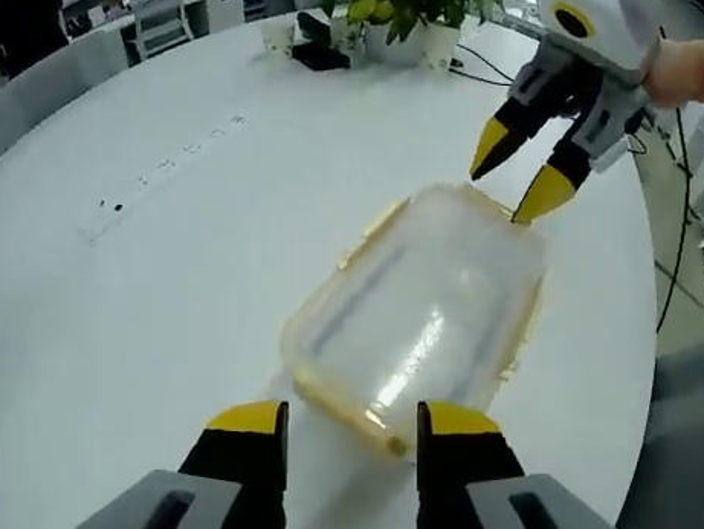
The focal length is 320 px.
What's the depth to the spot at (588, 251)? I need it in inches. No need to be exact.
Roughly 12 inches

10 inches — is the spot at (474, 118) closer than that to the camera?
No

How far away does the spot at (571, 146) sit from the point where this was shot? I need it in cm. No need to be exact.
Roughly 16 centimetres

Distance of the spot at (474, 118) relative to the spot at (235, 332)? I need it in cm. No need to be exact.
Roughly 45 centimetres

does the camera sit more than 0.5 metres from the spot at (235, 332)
No

